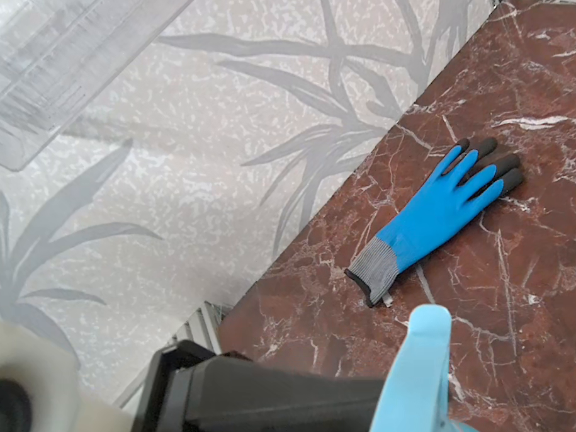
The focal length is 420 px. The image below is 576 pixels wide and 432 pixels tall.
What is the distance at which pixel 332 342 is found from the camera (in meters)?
0.54

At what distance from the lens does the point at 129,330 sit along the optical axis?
0.77 meters

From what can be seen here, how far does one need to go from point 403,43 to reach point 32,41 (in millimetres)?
493

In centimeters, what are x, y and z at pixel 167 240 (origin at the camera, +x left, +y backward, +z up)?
(17.3, -72.6, -3.8)

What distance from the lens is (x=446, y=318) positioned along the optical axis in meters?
0.12

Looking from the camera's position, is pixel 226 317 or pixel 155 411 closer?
pixel 155 411

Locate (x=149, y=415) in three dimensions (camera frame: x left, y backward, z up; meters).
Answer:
(0.044, -0.158, -0.063)

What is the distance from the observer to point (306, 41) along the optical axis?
0.66 m

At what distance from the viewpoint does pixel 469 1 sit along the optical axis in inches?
27.55

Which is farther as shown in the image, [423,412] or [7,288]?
[7,288]

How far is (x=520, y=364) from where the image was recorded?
354 millimetres

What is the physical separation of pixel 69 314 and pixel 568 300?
689mm

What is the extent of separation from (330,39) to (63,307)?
54.1 cm

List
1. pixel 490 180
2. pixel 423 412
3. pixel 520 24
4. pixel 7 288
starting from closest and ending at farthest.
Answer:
pixel 423 412 → pixel 490 180 → pixel 520 24 → pixel 7 288

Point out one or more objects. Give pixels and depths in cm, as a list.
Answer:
- blue glove (437,207): 49.2 cm

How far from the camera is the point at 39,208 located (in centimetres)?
66.0

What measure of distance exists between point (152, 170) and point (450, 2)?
0.54m

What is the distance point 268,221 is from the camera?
76.1 cm
